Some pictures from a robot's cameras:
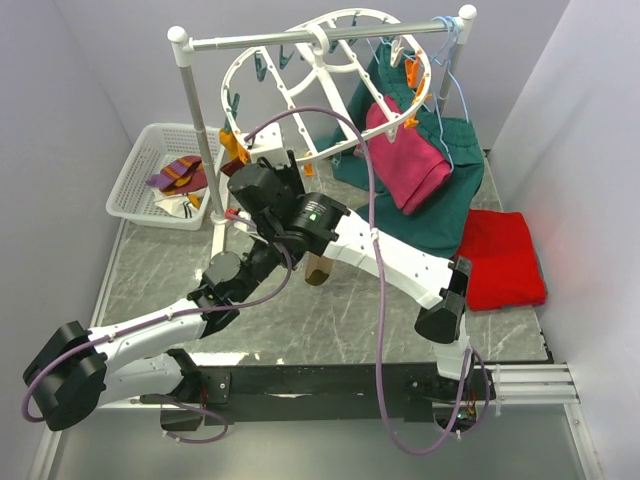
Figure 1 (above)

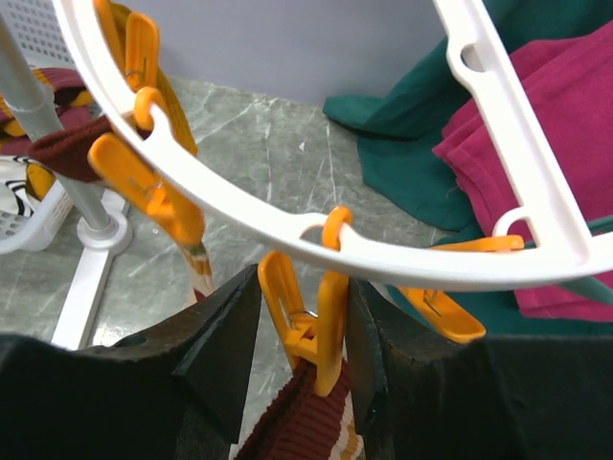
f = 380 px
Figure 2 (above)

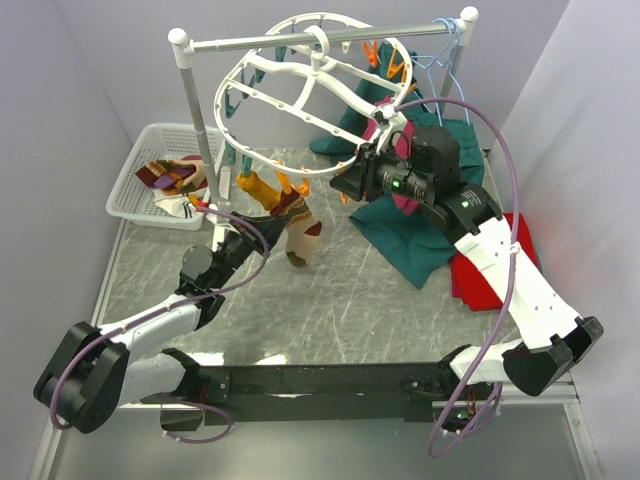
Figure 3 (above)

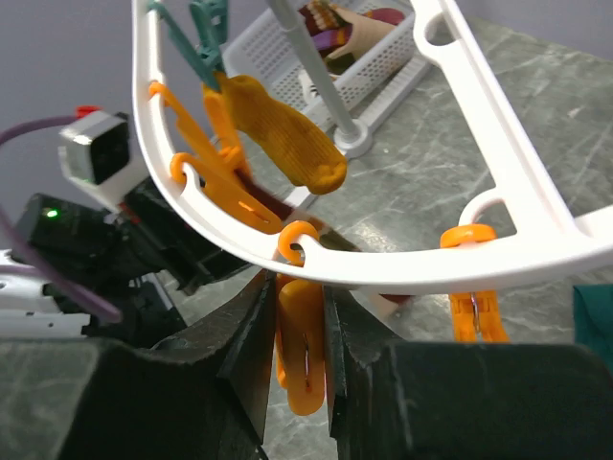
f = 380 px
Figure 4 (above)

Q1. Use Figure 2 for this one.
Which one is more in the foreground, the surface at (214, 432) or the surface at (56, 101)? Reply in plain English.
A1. That's the surface at (214, 432).

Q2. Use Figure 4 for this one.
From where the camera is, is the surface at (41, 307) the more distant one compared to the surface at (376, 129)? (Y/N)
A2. N

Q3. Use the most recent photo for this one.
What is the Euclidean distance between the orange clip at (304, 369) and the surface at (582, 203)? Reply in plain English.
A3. Roughly 47 centimetres in a straight line.

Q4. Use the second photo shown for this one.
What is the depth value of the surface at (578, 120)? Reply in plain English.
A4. It's 34 centimetres away.

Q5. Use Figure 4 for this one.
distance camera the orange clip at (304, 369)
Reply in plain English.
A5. 13 centimetres, roughly.

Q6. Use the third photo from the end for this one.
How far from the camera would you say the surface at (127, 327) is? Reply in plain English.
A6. I'd estimate 44 centimetres.

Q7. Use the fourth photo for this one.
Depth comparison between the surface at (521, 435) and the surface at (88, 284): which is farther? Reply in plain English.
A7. Farther: the surface at (88, 284)

